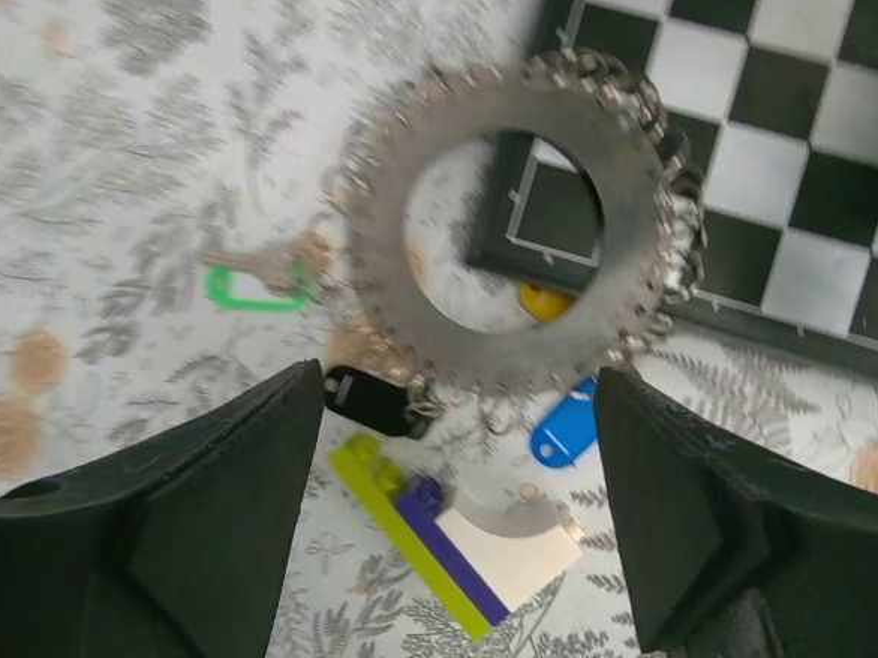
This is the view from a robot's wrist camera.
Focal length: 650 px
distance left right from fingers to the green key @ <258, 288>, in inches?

left: 3.7 inches

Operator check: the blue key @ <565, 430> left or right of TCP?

right

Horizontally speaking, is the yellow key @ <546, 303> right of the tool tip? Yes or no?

yes

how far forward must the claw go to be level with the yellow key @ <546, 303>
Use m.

0.100 meters

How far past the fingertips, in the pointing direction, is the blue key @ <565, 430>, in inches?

2.3 inches

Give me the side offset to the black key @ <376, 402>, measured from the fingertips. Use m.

left: 0.037 meters

